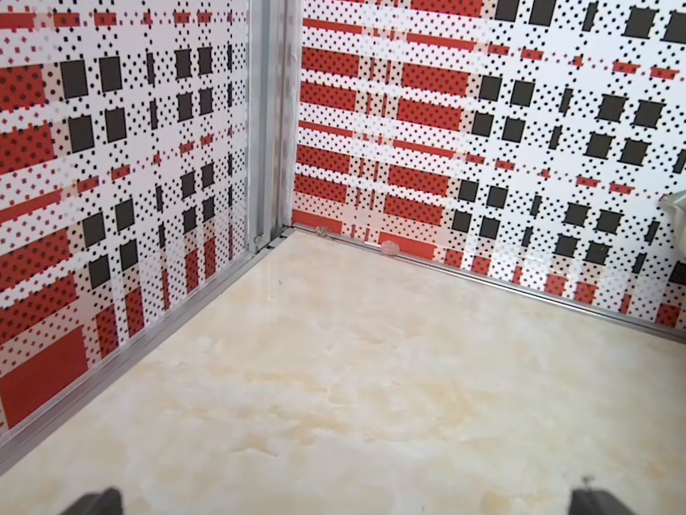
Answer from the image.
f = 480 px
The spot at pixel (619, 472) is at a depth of 296 mm.
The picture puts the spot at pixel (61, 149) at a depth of 315 mm.
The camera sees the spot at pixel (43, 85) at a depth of 292 mm.
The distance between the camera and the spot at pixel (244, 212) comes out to 563 mm.
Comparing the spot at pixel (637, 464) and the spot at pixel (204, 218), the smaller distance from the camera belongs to the spot at pixel (637, 464).
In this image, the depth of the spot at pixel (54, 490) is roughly 253 mm.
